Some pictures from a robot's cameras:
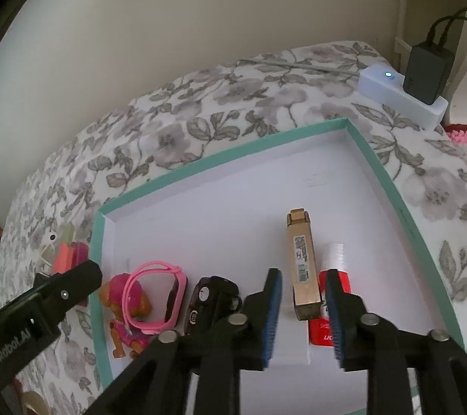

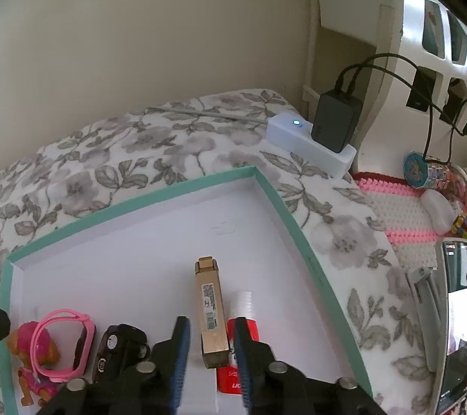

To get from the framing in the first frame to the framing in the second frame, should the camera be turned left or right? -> Right.
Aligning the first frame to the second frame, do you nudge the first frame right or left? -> Left.
